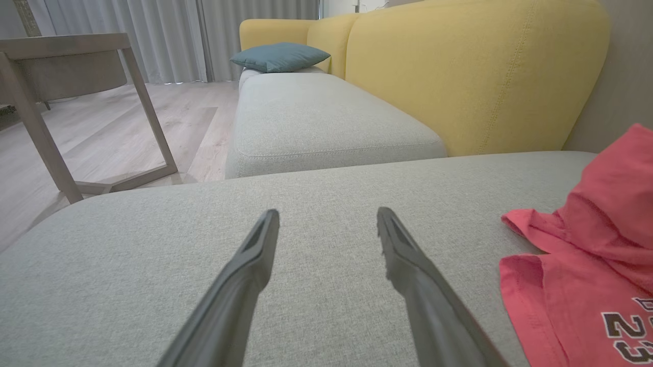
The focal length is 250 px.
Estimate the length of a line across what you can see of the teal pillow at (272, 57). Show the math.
Physical size ≈ 65.2 cm
Endpoints: (230, 59), (329, 55)
Size in the image = sqrt((329 - 230)^2 + (59 - 55)^2) = 99 px
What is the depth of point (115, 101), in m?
2.276
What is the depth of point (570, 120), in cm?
61.6
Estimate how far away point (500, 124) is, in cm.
58.3
